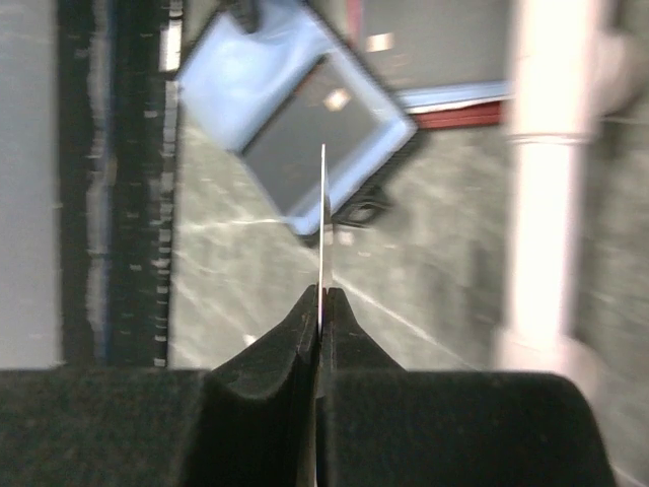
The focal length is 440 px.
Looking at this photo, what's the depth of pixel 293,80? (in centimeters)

26.3 centimetres.

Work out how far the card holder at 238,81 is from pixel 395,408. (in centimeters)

28.0 centimetres.

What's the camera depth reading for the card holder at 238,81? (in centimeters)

28.1 centimetres.

